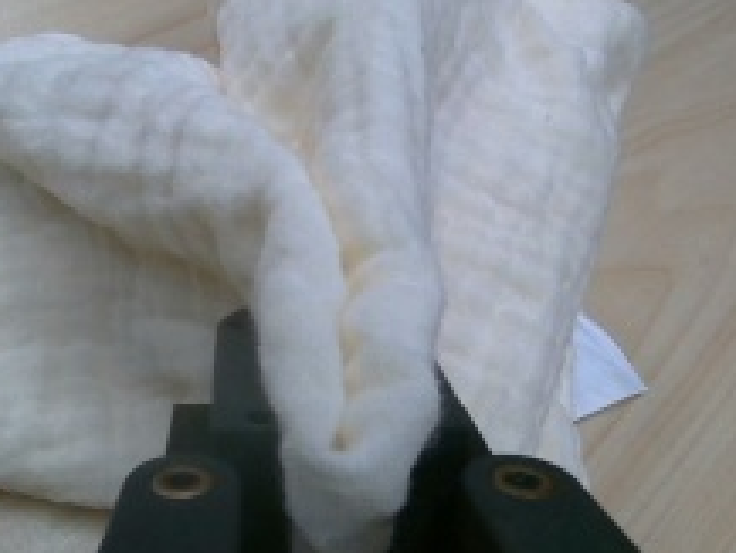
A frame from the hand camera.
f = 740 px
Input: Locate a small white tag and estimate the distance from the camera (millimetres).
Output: [608, 374], 172mm
